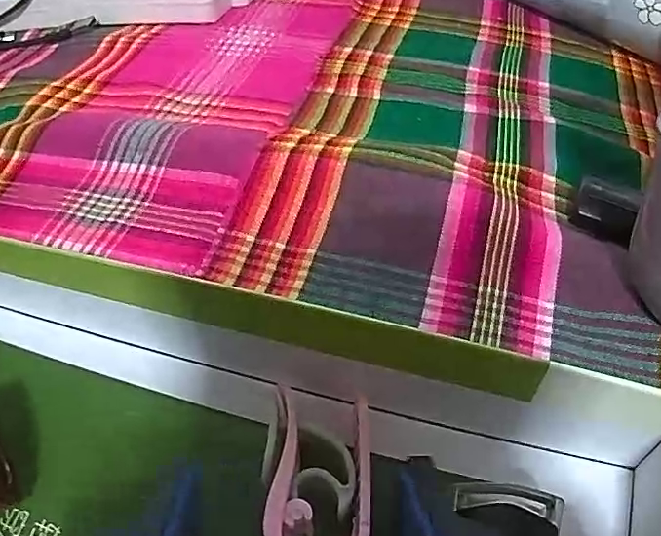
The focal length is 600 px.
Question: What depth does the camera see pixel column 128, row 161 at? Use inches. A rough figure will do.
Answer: 8 in

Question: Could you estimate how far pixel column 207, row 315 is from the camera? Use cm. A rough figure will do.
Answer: 14 cm

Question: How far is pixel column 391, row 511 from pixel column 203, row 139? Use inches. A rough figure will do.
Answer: 6 in

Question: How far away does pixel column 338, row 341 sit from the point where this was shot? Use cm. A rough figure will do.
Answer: 13 cm

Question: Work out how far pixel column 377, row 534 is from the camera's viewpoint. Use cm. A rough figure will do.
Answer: 12 cm

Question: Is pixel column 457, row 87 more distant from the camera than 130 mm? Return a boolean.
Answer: true

